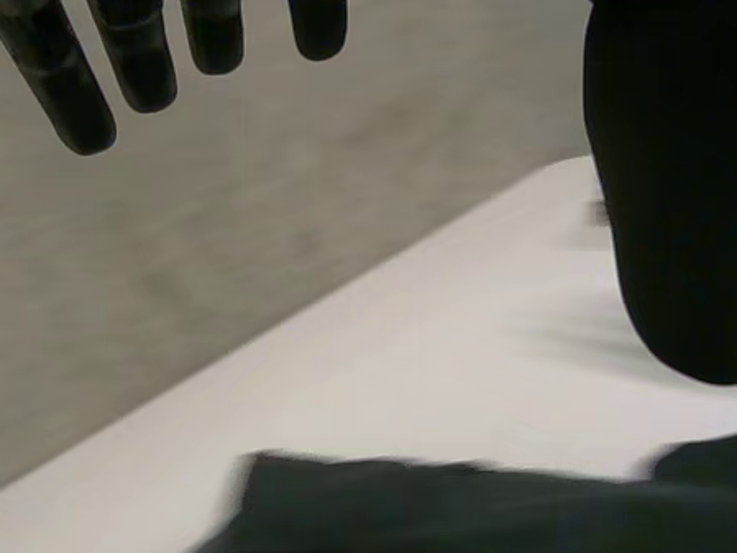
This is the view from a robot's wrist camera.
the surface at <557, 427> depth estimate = 38.1 cm
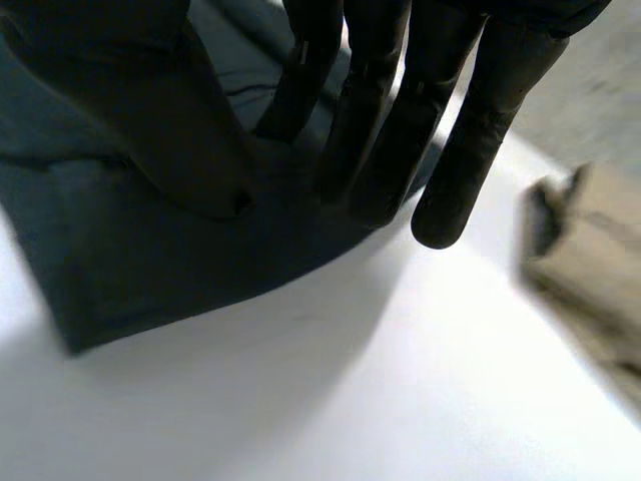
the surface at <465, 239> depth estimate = 25.5 cm
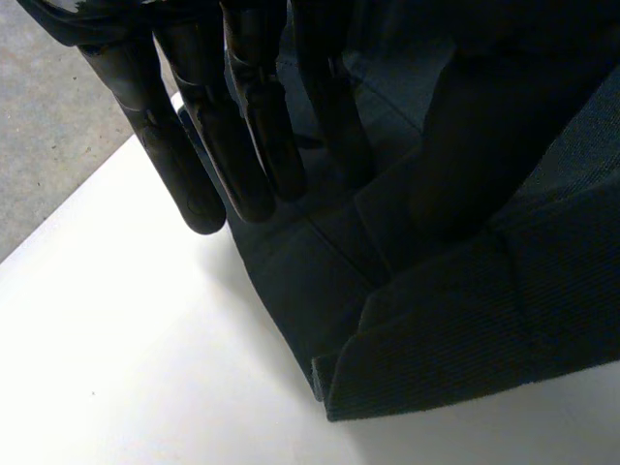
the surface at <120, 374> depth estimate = 16.0 cm
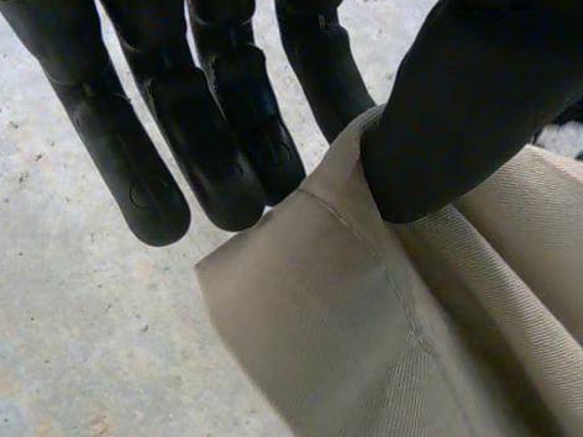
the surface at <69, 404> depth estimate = 62.8 cm
